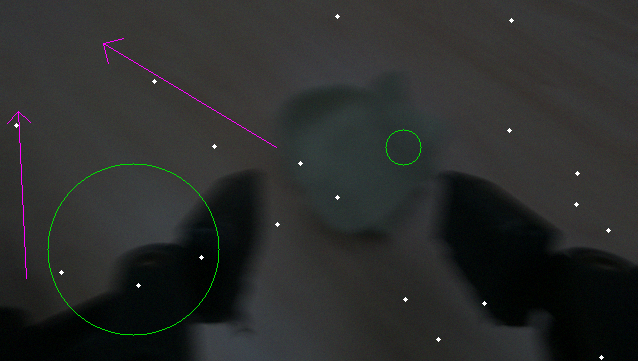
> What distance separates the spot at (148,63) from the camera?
Roughly 9.2 inches from the viewpoint.
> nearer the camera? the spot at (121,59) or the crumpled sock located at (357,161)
Going with the crumpled sock located at (357,161).
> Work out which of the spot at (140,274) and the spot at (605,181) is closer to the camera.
The spot at (140,274) is nearer the lens.
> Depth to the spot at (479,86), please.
Looks like 8.2 inches.
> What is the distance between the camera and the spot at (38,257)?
It's about 7.5 inches away.
